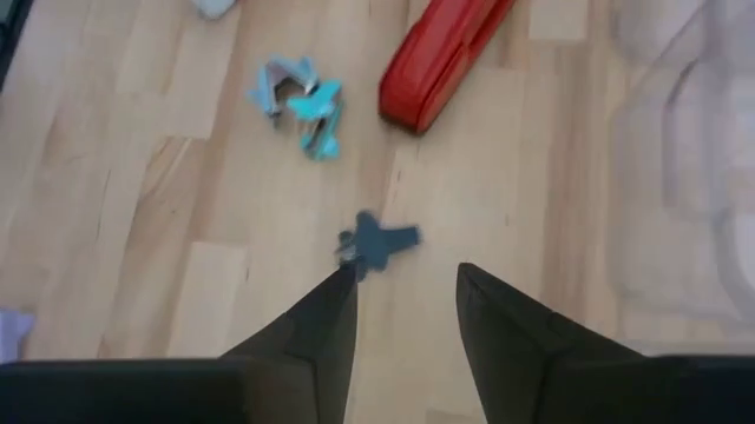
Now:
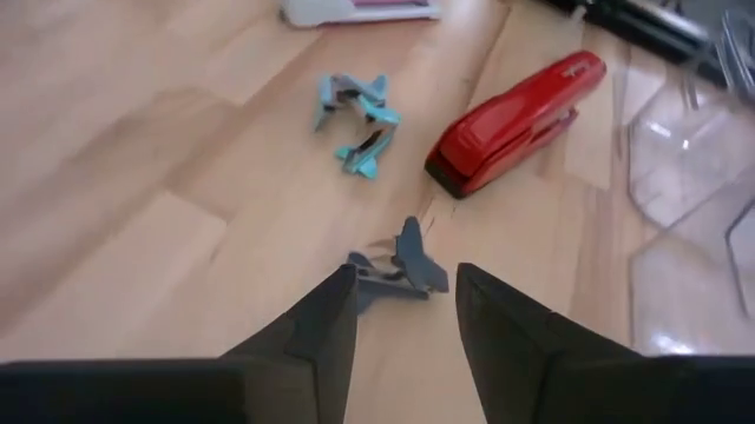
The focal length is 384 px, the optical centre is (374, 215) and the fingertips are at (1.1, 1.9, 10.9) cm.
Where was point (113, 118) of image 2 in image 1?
[133, 198]
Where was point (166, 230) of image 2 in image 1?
[209, 272]
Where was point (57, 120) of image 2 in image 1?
[103, 219]
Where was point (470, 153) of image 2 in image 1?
[408, 102]
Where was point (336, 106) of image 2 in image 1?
[276, 111]
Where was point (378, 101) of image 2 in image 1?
[310, 85]
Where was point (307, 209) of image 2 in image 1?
[295, 208]
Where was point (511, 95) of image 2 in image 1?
[430, 20]
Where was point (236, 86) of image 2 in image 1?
[197, 117]
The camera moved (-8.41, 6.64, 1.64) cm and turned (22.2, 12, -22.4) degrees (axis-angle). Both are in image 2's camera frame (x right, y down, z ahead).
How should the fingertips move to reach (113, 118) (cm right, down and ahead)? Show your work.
Match in image 1: (133, 198)
Lens distortion: small
With the camera's turn undone = (133, 198) rotated by (-22.2, -12, 22.4) degrees = (0, 229)
Parallax in x = 0 - 113 = -113 px
Pixels from centre = 0 - 374 = -374 px
Depth = (focal length · move right - pixels from centre · move ahead) / parallax = (384 · (-8.41) - (-374) · 1.64) / (-113) = (-3229.44 - (-613.36)) / (-113) = -2616.08 / (-113) = 23.2 cm
Right of the camera ≈ -16.0 cm
Down from the camera ≈ -5.9 cm
From the fingertips = (right, down, depth) - fingertips = (-16.0, -5.9, 23.2) - (1.1, 1.9, 10.9) = (-17.1, -7.8, 12.3) cm
Between the fingers? no
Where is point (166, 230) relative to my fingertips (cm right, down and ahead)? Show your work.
Match in image 1: (209, 272)
Lens distortion: small
With the camera's turn undone = (209, 272) rotated by (-22.2, -12, 22.4) degrees = (31, 349)
Parallax in x = 31 - 166 = -135 px
Pixels from centre = 31 - 374 = -343 px
Depth = (focal length · move right - pixels from centre · move ahead) / parallax = (384 · (-8.41) - (-343) · 1.64) / (-135) = (-3229.44 - (-562.52)) / (-135) = -2666.92 / (-135) = 19.8 cm
Right of the camera = (x - centre x) · depth / focal length = (166 - 374) · 19.8 / 384 = -10.7 cm
Down from the camera = (y - centre y) · depth / focal length = (230 - 215) · 19.8 / 384 = 0.8 cm
From the fingertips = (right, down, depth) - fingertips = (-10.7, 0.8, 19.8) - (1.1, 1.9, 10.9) = (-11.8, -1.1, 8.9) cm
Between the fingers? no
